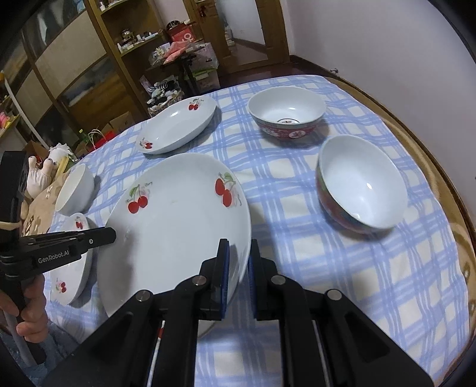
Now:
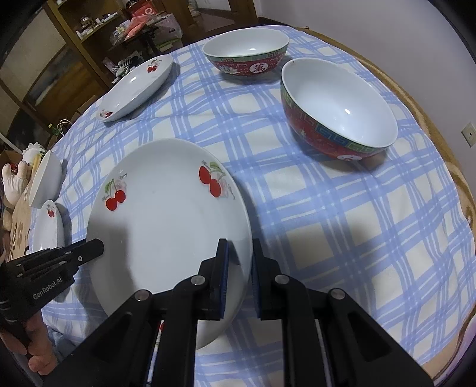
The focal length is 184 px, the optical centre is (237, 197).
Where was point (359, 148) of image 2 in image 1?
[370, 228]
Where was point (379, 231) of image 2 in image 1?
[378, 290]
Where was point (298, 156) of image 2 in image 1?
[322, 224]
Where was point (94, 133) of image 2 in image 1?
[132, 160]
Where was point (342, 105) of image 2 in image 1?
[366, 179]
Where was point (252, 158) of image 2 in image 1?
[284, 222]
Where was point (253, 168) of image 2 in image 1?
[285, 234]
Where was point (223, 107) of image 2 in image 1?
[262, 169]
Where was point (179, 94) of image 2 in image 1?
[221, 145]
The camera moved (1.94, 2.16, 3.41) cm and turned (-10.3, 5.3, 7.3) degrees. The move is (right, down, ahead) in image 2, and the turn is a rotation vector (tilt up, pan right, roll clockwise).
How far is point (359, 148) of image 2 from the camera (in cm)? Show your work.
In image 1: (370, 228)
Lens distortion: too large to triangulate
Depth: about 9.8 cm
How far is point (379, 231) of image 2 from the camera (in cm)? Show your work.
In image 1: (378, 290)
Lens distortion: too large to triangulate
Depth: about 11.2 cm
